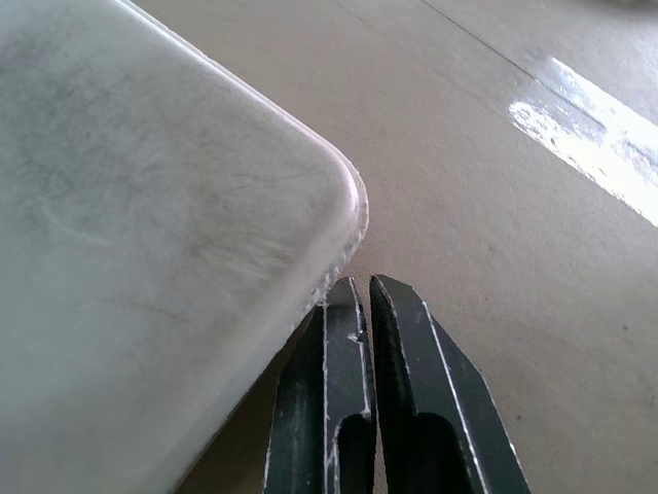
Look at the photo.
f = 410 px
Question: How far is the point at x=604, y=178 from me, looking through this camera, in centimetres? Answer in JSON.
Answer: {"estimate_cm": 13.4}

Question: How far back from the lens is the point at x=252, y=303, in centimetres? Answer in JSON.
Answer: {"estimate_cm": 7.4}

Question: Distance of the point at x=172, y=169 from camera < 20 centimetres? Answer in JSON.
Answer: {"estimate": true}

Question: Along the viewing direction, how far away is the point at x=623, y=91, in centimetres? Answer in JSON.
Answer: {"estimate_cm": 16.2}

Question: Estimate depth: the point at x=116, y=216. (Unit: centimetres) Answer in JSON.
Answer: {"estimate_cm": 8.0}

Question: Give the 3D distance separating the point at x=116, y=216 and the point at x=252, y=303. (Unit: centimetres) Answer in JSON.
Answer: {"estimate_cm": 3.3}

